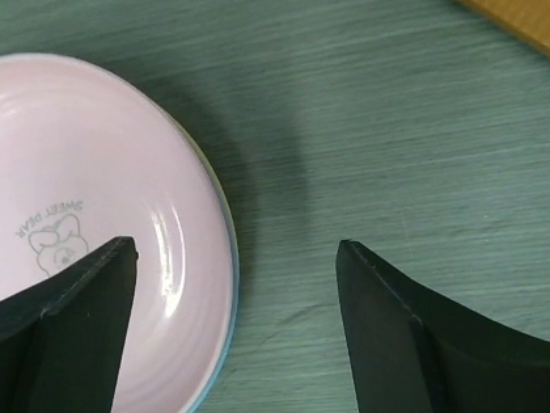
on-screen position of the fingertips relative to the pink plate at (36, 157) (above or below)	below
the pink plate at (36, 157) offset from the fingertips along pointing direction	9.6cm
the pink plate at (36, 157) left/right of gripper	left
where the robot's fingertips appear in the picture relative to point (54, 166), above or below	below
